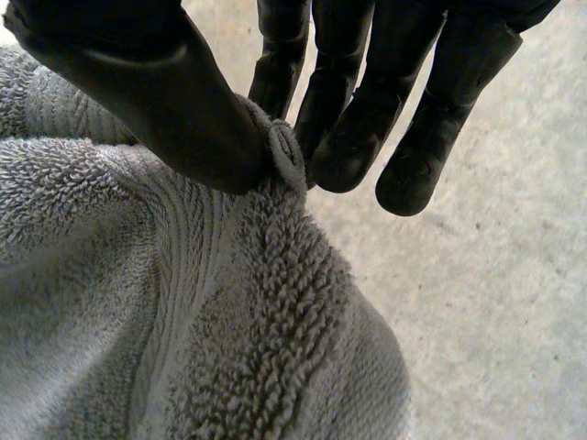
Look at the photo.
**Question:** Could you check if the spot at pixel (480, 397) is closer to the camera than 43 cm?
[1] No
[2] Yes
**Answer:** 1

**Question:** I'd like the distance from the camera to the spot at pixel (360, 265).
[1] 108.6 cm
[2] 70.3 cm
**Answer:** 2

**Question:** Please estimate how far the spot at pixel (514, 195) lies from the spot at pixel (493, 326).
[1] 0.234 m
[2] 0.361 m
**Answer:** 1

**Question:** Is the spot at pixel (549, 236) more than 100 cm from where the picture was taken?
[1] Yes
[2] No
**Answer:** 2

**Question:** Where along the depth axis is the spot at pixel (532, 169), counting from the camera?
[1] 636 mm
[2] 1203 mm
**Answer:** 1

